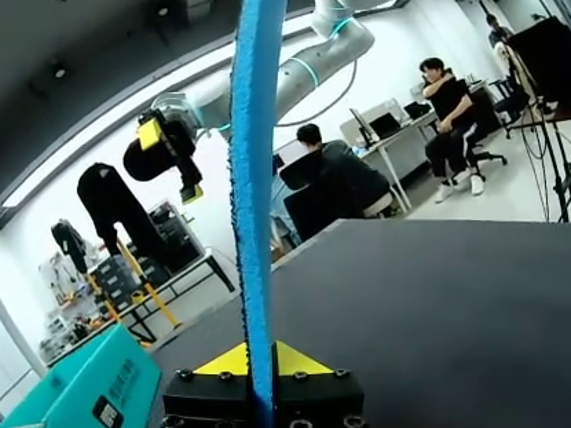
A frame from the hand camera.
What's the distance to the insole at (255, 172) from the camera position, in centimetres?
7 cm.
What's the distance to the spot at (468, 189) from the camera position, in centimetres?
243 cm.
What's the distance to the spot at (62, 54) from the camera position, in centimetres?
203 cm.
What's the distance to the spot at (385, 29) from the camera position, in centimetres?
373 cm.
